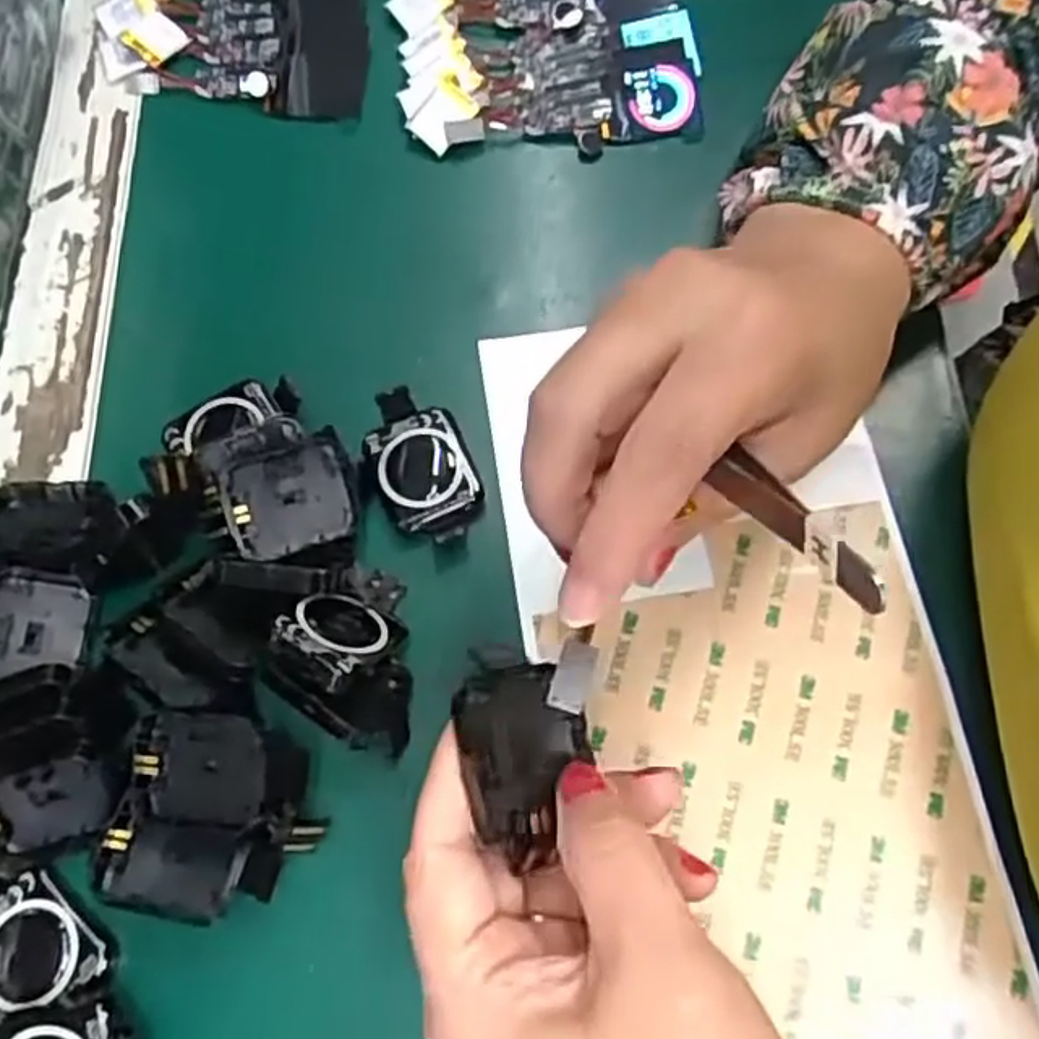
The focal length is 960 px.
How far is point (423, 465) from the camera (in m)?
0.318
